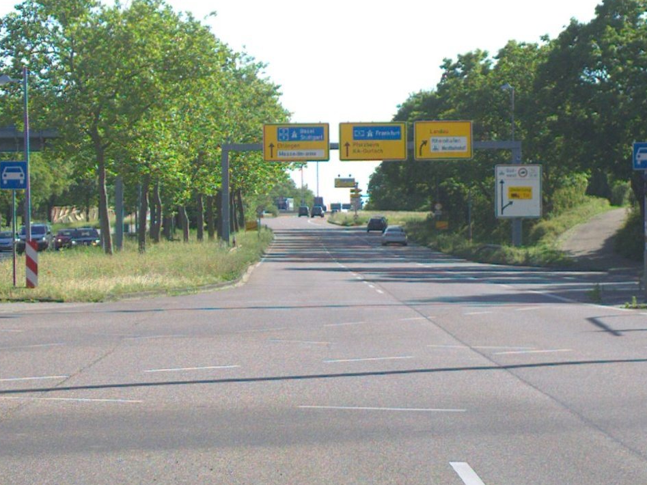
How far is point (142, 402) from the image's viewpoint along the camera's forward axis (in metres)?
20.5

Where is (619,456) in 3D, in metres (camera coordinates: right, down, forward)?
(2.04, 1.47, 16.20)

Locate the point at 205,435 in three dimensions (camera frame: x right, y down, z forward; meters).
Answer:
(-0.88, 1.44, 17.56)

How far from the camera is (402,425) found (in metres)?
18.5

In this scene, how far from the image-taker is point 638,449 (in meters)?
16.8

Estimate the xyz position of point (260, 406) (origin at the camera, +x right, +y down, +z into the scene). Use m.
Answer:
(-0.54, 1.42, 20.31)

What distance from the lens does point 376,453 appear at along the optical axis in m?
16.2

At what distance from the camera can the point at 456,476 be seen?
49.1ft

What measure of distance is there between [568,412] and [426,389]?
2829mm

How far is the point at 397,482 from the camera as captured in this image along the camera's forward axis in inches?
568

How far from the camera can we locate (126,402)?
20510mm

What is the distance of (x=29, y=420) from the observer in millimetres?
18793

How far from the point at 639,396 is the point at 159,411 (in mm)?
4644

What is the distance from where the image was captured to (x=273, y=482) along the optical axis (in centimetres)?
1439
